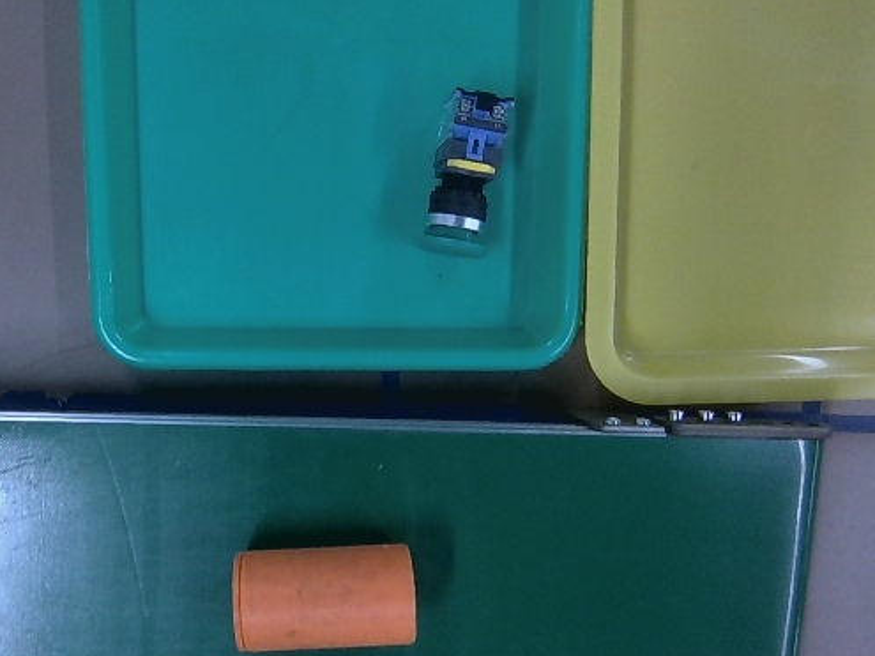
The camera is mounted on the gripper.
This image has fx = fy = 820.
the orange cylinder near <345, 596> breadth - 2 inches
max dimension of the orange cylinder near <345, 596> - 3 inches
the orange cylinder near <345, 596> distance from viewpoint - 15 inches
